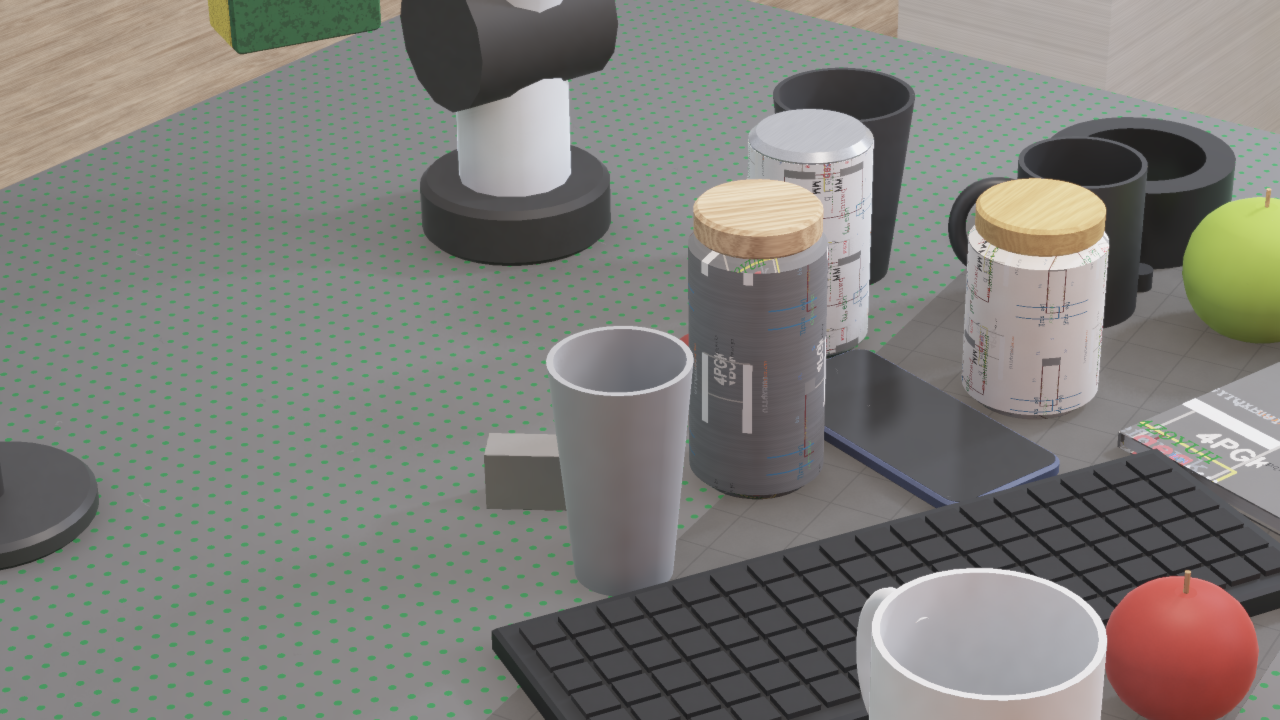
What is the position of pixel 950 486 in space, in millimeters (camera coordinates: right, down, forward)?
(152, 62, 1290)

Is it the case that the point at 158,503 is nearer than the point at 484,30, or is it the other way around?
the point at 158,503

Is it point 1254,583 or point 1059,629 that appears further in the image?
point 1254,583

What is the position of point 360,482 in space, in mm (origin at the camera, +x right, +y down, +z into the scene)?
(-140, 61, 1317)

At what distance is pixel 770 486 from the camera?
1287 mm

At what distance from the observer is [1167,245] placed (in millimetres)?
1507

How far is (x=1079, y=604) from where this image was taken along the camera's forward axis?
1.017 metres

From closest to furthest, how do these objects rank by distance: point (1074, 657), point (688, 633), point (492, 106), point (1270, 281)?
point (1074, 657)
point (688, 633)
point (1270, 281)
point (492, 106)

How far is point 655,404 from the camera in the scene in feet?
3.832

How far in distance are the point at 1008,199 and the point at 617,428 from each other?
0.285 meters

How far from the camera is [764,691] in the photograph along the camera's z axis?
1.129 meters

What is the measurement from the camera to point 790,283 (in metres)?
1.237

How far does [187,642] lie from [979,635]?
0.370 metres

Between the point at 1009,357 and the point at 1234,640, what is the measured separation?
0.278 metres

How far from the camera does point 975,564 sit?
1.214m

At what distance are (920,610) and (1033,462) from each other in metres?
0.287

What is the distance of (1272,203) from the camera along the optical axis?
1.411 meters

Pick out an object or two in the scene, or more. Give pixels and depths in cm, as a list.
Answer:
- keyboard (817, 592): 119.6 cm
- mug (980, 649): 105.5 cm
